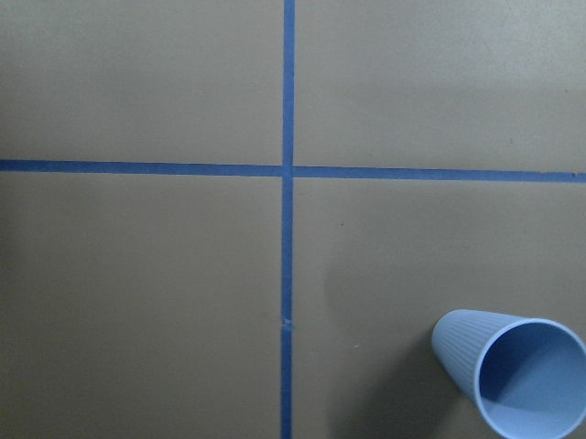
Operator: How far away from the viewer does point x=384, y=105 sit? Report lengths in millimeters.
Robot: Estimated at 380 mm.
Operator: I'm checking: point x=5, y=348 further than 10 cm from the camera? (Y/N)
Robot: Y.
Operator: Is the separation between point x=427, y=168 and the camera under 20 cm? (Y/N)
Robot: N.
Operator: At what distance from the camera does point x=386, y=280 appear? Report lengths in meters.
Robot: Close to 0.376 m.
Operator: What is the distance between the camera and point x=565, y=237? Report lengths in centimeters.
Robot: About 38.8 cm.
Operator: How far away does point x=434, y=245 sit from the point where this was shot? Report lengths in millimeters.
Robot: I'd estimate 380 mm.
